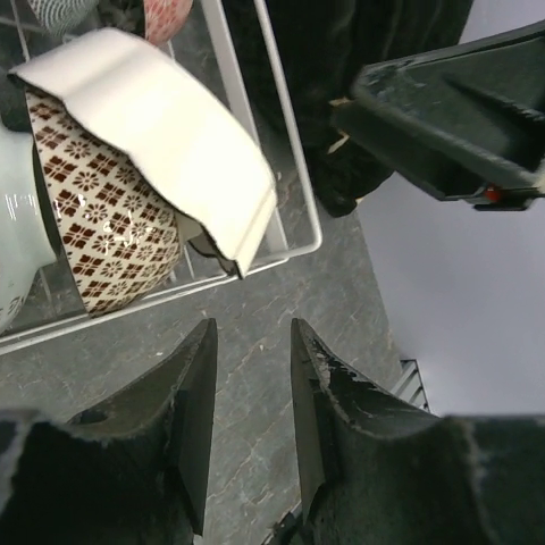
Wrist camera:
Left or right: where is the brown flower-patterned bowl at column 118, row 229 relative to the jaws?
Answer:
left
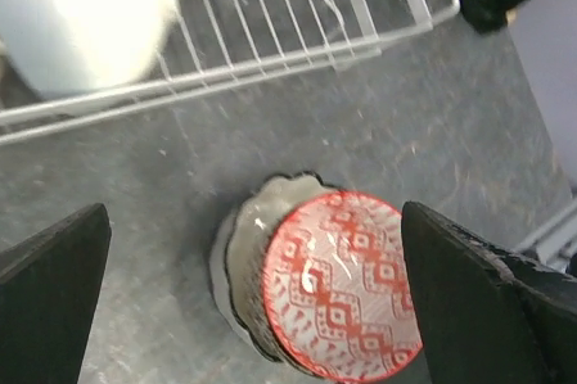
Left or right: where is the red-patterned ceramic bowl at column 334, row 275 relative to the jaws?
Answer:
right
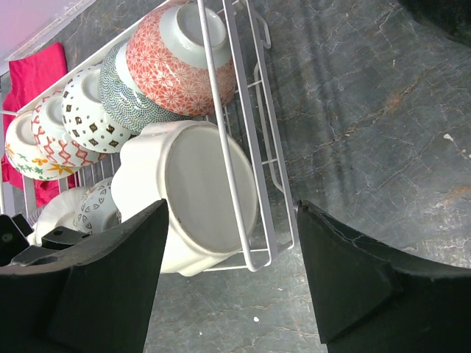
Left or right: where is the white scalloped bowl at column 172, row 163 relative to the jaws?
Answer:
left
